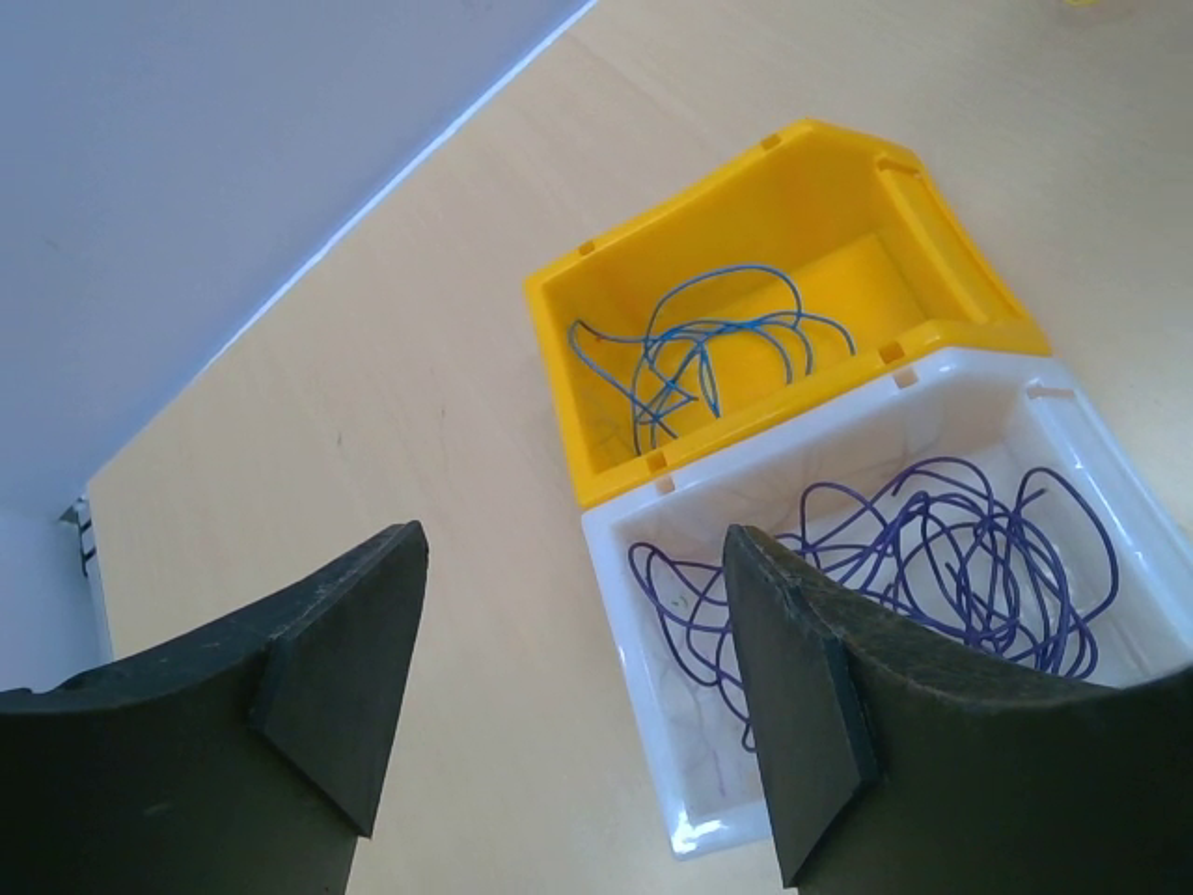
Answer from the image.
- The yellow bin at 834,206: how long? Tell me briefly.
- I'd put the yellow bin at 834,206 at 0.178 m.
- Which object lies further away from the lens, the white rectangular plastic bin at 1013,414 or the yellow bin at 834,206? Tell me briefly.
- The yellow bin is further away.
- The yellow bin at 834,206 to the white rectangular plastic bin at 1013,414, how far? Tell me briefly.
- approx 0.126 m
